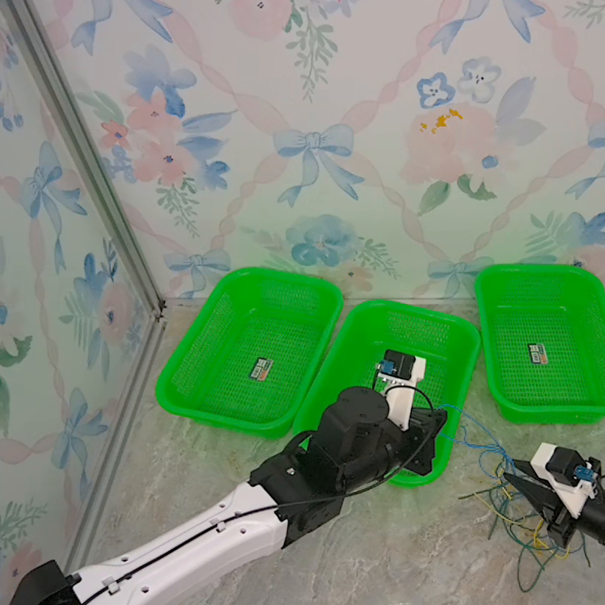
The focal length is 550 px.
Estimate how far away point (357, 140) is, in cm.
98.4
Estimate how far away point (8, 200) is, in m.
0.802
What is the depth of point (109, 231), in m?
1.079
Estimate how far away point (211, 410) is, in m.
1.048
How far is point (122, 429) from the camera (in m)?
1.059
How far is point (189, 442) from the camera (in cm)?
100.6
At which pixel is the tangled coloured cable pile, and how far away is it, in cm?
(509, 510), 91.6 cm
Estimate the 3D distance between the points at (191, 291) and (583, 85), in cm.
88.9
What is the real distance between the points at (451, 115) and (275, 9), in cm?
32.2
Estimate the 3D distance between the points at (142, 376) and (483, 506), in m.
0.734
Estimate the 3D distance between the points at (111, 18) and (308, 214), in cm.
43.4
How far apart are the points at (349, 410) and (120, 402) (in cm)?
75.4
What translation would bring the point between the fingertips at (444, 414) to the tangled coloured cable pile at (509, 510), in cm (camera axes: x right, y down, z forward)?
12.7, 17.8, 16.8
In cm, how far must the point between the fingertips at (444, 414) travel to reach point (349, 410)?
22.2
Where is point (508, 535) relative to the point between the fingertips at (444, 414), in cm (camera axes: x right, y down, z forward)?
11.6, 20.6, 12.7
